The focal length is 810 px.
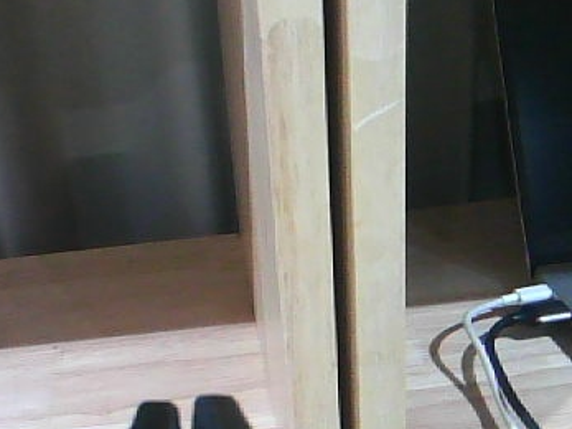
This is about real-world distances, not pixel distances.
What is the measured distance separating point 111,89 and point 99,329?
0.703ft

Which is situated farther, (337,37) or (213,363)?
(213,363)

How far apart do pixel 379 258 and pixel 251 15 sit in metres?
0.088

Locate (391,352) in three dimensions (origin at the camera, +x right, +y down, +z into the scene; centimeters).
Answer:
(3.6, 4.7, 28.4)

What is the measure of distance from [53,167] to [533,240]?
0.353 meters

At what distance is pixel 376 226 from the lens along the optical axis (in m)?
0.265

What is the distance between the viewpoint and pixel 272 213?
25.9cm

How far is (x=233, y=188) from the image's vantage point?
0.639 meters

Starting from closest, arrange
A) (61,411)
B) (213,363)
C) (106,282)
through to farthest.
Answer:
(61,411) → (213,363) → (106,282)

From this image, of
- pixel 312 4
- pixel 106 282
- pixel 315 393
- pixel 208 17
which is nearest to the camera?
pixel 312 4

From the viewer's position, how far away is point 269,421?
0.382m

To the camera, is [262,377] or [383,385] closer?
[383,385]

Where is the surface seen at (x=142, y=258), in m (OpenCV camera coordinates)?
(-0.100, 0.030, 0.560)

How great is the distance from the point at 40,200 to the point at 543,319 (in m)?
0.383

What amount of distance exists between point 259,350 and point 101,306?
0.116 m

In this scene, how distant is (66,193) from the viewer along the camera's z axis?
635 millimetres

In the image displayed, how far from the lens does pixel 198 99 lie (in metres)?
0.621

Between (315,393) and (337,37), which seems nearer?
(337,37)

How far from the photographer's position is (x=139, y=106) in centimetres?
61.9

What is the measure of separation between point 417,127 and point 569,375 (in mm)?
272

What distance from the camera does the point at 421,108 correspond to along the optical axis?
2.079 ft

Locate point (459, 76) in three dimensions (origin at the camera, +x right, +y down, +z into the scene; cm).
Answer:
(12.4, -10.0, 62.2)

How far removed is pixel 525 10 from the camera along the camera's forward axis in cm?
48.9
